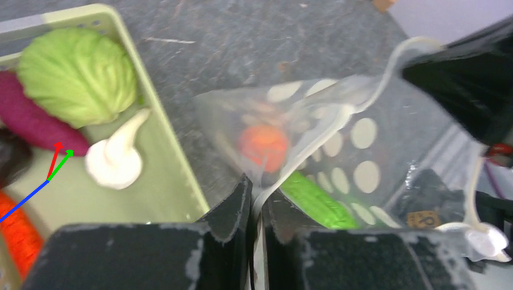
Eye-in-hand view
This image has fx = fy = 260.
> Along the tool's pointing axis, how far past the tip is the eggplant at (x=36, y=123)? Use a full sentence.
Counting only the direction the gripper points, the eggplant at (x=36, y=123) is ahead of the jaw tips by 4.2 inches.
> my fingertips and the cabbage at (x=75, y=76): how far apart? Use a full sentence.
The gap from the gripper tips to the cabbage at (x=75, y=76) is around 8.2 inches.
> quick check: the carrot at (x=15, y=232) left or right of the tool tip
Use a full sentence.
In this image, the carrot at (x=15, y=232) sits on the gripper's left.
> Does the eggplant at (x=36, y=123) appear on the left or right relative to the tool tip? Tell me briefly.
The eggplant at (x=36, y=123) lies to the gripper's left.
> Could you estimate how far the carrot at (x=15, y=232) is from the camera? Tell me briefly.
The carrot at (x=15, y=232) sits 10.2 inches from the camera.
